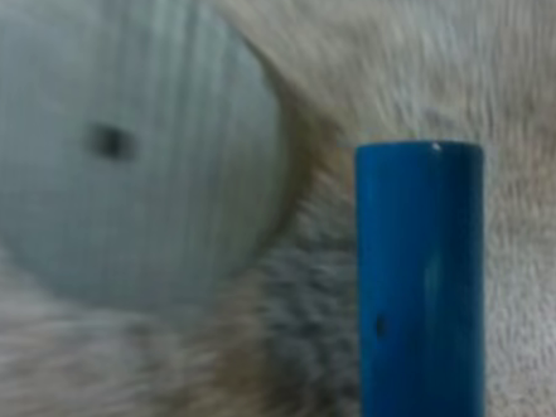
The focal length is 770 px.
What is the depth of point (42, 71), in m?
0.13
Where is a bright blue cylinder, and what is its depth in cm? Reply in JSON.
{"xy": [420, 188], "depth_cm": 7.9}
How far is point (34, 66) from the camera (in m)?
0.13
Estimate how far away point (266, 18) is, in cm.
13.3
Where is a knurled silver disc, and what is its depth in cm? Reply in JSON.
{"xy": [67, 78], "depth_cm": 12.8}
